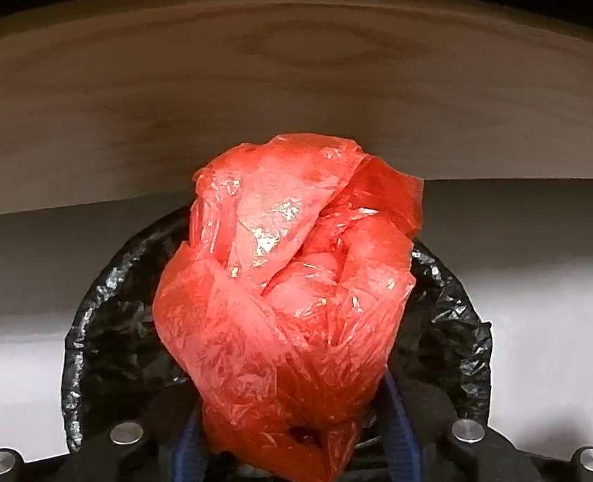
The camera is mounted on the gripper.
> the depth at the surface at (429, 358)? Tell me briefly.
302mm.
> i need the depth for the surface at (27, 29)
Tell me briefly.
123mm or so.
> in the picture how much farther away the surface at (286, 82) is than the surface at (281, 340)
Answer in a sentence.
That's about 108mm.
> Work out how far the surface at (219, 120) is from the camera's viewpoint. Answer in a sentence.
The camera is 209mm from the surface at (219, 120).
